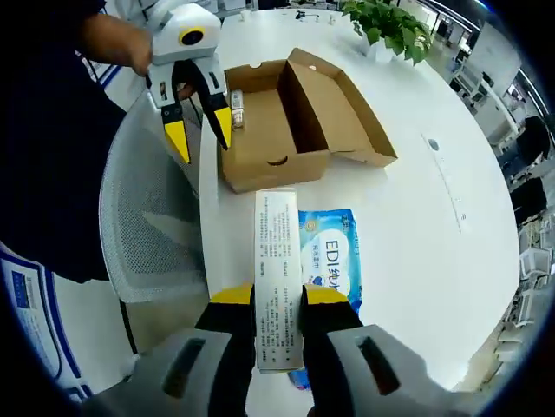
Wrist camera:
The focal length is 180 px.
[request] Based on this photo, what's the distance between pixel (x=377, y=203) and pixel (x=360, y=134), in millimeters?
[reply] 146 mm
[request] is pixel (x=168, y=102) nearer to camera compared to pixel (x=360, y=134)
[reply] Yes
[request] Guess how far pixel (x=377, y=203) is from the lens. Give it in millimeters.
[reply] 308 mm
